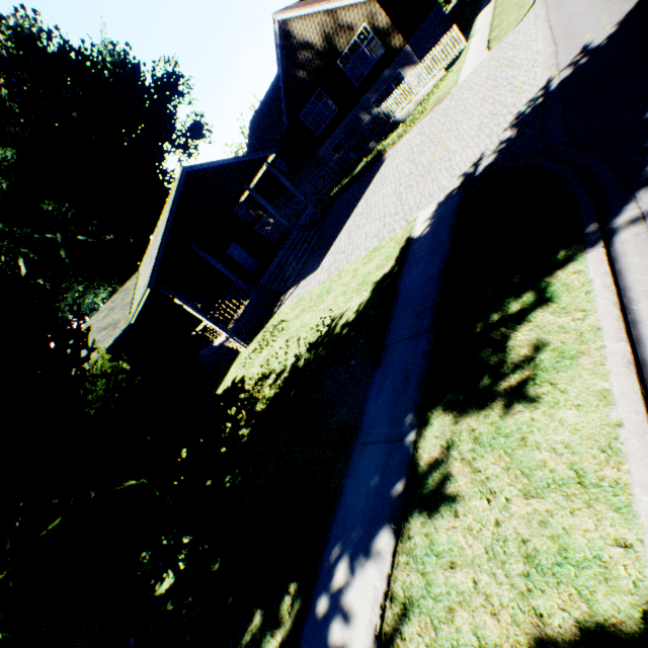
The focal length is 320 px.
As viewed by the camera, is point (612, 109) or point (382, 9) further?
point (382, 9)

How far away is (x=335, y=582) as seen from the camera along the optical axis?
3.55 meters

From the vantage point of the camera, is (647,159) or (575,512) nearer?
(575,512)

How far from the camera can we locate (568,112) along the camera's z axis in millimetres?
5949

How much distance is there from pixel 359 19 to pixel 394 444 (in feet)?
89.4

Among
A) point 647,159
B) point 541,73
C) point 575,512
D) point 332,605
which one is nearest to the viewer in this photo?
point 575,512

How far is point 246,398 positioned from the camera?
7227mm

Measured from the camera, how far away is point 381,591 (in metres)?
3.11

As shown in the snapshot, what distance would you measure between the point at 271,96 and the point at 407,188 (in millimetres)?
32881

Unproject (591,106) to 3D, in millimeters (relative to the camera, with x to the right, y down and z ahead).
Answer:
(4553, -3692, 5508)

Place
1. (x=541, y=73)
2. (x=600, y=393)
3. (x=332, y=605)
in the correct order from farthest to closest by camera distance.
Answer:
(x=541, y=73) → (x=332, y=605) → (x=600, y=393)

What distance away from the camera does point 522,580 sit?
93.2 inches

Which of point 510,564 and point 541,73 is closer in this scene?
point 510,564

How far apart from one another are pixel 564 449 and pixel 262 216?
37340 millimetres

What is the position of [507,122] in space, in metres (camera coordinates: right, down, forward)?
(4.37, -4.80, 7.70)

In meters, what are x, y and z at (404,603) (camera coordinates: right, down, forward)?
(0.72, 2.49, 2.88)

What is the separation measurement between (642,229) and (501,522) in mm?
3390

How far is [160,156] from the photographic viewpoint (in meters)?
33.4

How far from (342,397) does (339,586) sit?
2874mm

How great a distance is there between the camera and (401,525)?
3.37 meters

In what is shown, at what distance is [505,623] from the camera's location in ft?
7.54

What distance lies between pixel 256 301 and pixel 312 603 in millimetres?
12755

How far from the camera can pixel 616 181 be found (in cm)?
414
